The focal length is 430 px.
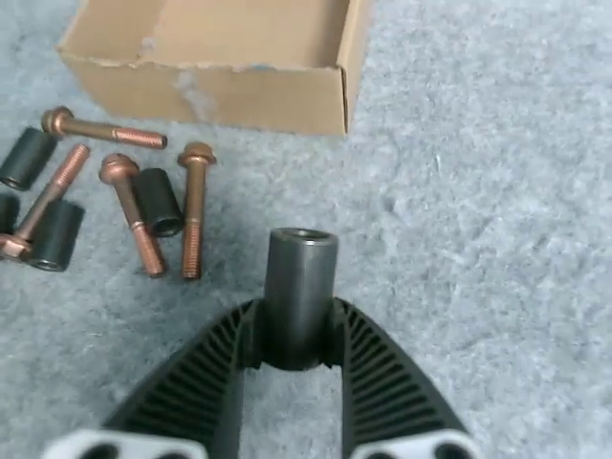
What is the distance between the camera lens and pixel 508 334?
0.191 metres

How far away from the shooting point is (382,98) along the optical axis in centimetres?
25.5

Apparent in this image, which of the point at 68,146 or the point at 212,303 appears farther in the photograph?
the point at 68,146

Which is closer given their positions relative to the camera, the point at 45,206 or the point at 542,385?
the point at 542,385

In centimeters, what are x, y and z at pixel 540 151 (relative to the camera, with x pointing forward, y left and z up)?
(22.9, -11.8, 4.1)

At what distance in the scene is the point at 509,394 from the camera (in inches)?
7.12

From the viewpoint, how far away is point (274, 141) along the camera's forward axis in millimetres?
249

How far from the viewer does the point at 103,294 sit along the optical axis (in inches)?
8.59

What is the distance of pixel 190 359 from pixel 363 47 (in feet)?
0.703

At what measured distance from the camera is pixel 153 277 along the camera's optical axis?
21.8 cm

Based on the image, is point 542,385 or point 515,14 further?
point 515,14

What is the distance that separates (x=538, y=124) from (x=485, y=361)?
0.133m

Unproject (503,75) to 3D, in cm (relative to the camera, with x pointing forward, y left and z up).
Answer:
(25.3, -10.8, 9.0)

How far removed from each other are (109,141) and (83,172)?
0.93 inches

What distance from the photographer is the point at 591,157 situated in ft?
0.736

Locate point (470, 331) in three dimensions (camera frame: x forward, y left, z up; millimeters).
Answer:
(193, -68, -45)

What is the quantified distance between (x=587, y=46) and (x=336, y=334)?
0.818ft

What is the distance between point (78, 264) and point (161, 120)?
97mm

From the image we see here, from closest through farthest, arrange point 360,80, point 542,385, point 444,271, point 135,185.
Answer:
1. point 542,385
2. point 444,271
3. point 135,185
4. point 360,80

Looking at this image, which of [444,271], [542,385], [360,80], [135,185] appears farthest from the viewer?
[360,80]

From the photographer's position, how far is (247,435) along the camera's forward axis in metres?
0.183

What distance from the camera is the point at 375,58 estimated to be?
26.8 cm

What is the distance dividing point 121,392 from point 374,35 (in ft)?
0.810
